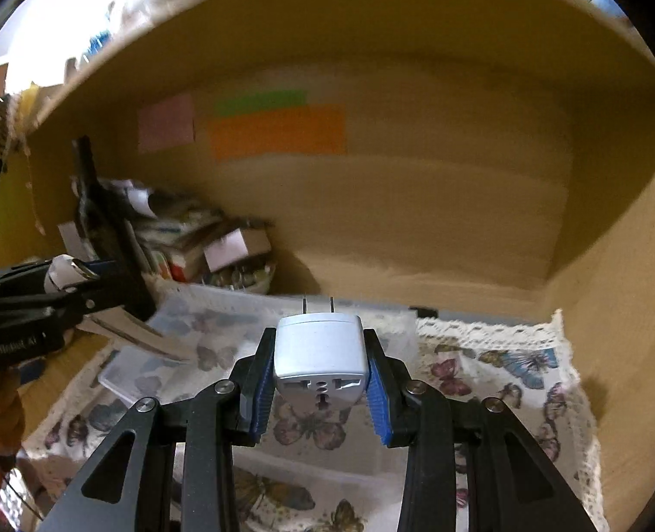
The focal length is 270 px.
> Please compare the point at [239, 206] and the point at [517, 181] and say which is nearer to the camera. Format: JSON
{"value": "point at [517, 181]"}
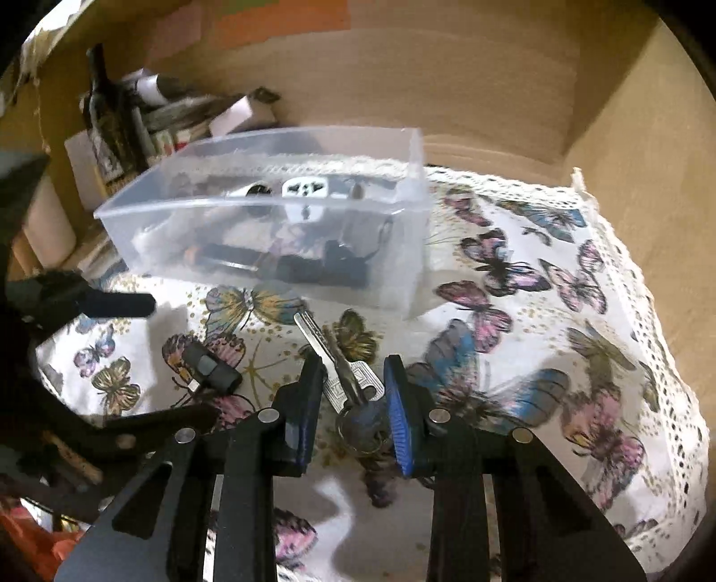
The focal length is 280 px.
> Please compare the point at [208, 425] and the point at [548, 322] and say which is nearer to the camera. Format: JSON
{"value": "point at [208, 425]"}
